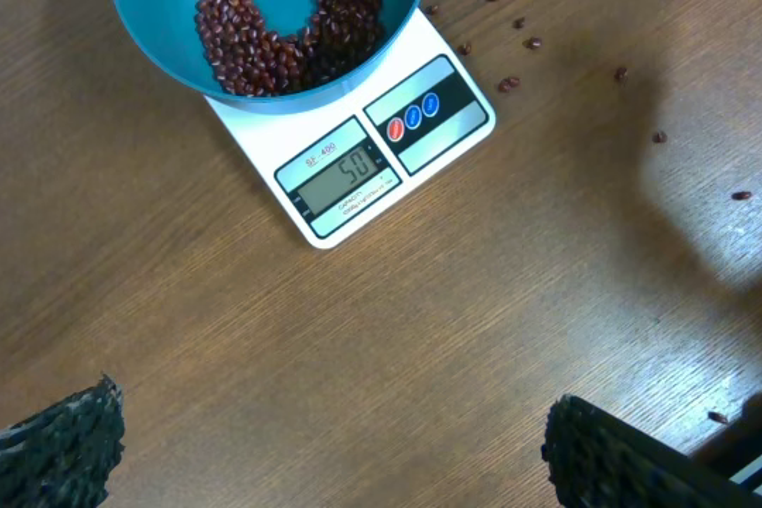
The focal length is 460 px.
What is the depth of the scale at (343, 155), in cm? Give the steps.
True span ≈ 15.3 cm
Edges: (262, 178), (448, 47)
Apparent span = √((448 − 262)² + (178 − 47)²) = 228 px
Depth = focal length × true span ÷ apparent span = 460 × 15.3 ÷ 228 = 30.9 cm
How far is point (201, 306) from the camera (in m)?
0.319
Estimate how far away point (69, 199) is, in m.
0.330
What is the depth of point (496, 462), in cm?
30.3
